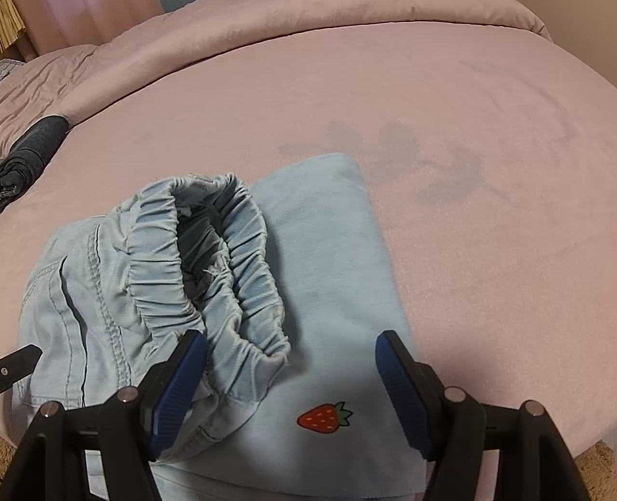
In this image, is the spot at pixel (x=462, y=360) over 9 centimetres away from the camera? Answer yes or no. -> Yes
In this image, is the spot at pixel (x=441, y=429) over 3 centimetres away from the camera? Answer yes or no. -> Yes
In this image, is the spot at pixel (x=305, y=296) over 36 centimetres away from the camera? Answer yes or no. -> No
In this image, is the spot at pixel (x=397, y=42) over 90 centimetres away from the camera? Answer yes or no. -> No
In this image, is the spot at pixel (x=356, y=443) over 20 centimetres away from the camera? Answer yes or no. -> No
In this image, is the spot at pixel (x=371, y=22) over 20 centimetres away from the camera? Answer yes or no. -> Yes
